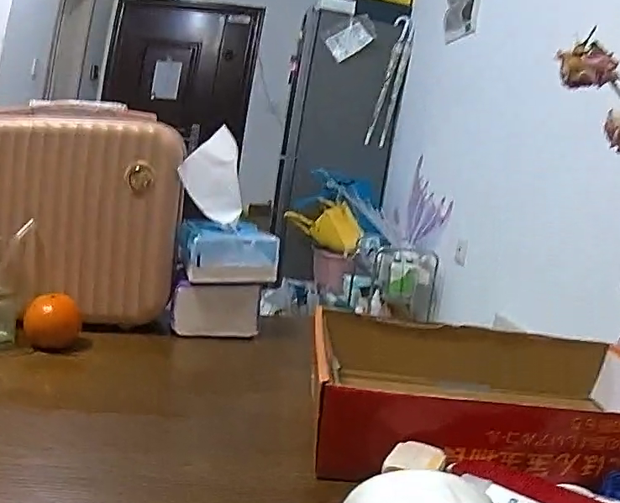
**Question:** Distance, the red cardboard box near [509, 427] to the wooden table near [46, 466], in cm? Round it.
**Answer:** approx. 32 centimetres

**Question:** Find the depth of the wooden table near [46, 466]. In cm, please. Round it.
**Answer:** approx. 39 centimetres

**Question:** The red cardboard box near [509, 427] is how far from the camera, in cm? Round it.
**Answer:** approx. 41 centimetres

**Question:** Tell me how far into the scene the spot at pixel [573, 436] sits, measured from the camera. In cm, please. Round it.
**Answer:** approx. 41 centimetres

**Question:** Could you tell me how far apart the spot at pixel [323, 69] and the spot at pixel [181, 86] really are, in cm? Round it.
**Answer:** approx. 192 centimetres

